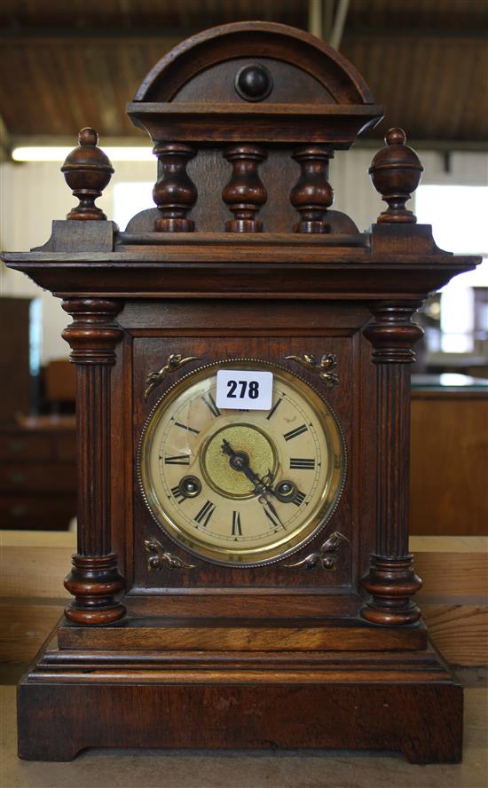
### how far away is the surface at x=200, y=339 from the camera in this shot
A rough figure will do.
approximately 86 centimetres

### How far from the camera would you say the domed top at pixel x=253, y=82 is? A rough figure will do.
approximately 85 centimetres

### What distance separates the brass bezel from the camera? A rough figure will do.
approximately 86 centimetres

### Kindly provide the distance between the walnut clock case at pixel x=245, y=427 and the brass bezel at pixel x=282, y=541. A rough figure will do.
approximately 8 centimetres

### What's the depth to the clock dial? A rough figure will do.
approximately 86 centimetres

### Please determine how far apart the domed top at pixel x=253, y=82 and the clock dial at pixel x=240, y=468 are. A rough figure will do.
approximately 24 centimetres

### Camera-to-walnut clock case at pixel x=245, y=427 range? A rough figure will do.
approximately 86 centimetres

### Distance from the turned column at pixel x=92, y=460 to the surface at x=298, y=645? A rough figure will do.
approximately 17 centimetres

